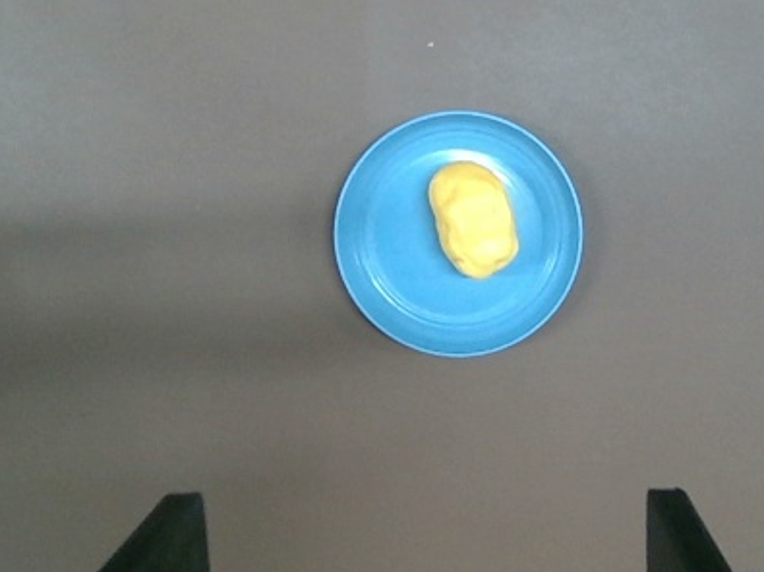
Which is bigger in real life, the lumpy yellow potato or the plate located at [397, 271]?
plate
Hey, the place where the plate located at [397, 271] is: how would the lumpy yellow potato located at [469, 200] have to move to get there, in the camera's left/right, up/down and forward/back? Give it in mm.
left 59, down 57 and forward 52
